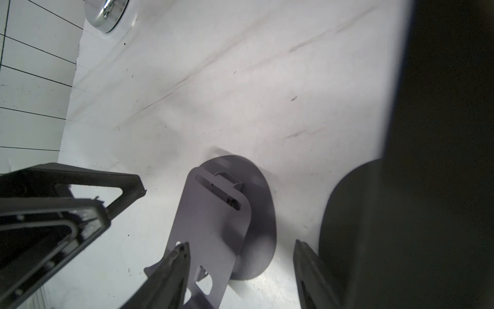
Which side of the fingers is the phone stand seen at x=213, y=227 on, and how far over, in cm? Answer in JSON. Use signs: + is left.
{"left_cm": 1.8}

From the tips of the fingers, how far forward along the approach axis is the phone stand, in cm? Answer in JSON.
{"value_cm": 1.8}

